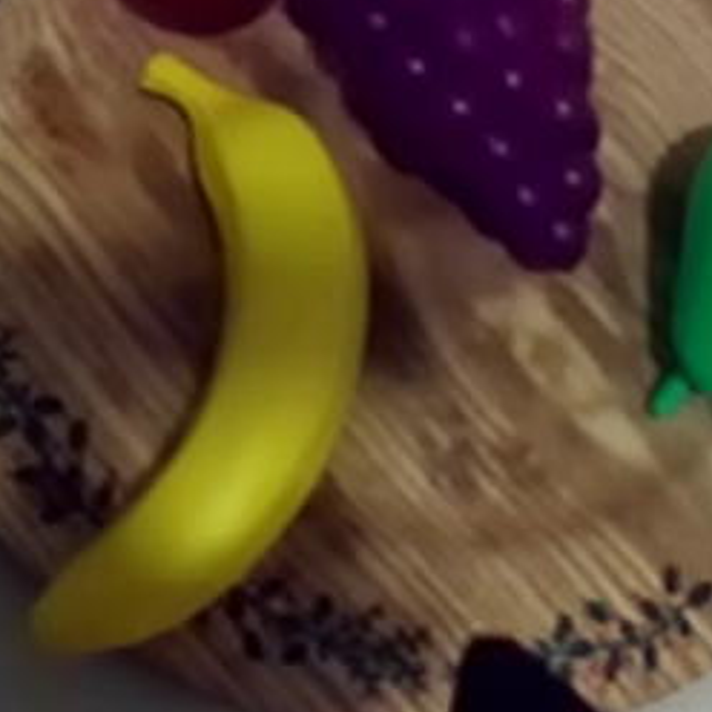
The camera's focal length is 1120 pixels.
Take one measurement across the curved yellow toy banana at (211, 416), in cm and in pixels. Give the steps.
Real size ≈ 12.1 cm
Edge pixels: (168, 629), (275, 109)
Size in pixels = √((275 - 168)² + (629 - 109)²) = 531 px
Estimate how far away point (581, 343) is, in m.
0.28
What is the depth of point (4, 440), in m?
0.26
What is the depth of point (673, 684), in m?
0.27
